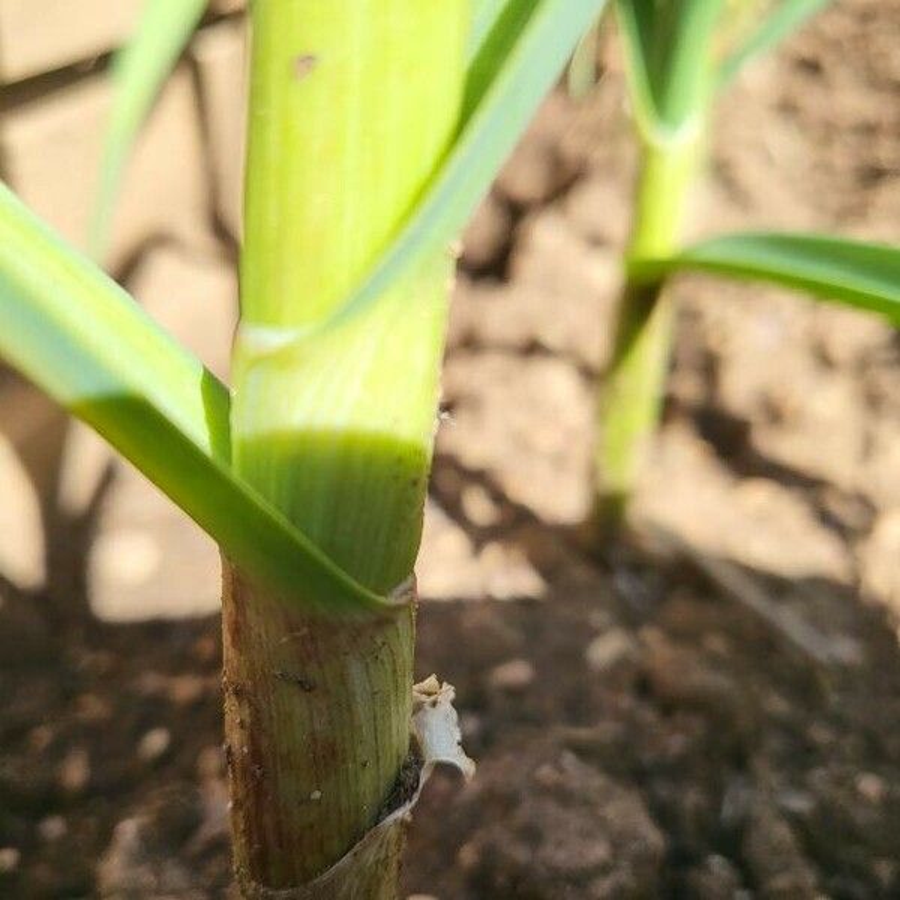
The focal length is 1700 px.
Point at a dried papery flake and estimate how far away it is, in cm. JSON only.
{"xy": [392, 825], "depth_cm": 17.5}
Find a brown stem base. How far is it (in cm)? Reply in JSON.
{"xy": [312, 738], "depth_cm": 16.7}
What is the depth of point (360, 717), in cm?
16.7
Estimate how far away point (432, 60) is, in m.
0.142
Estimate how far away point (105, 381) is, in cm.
14.0
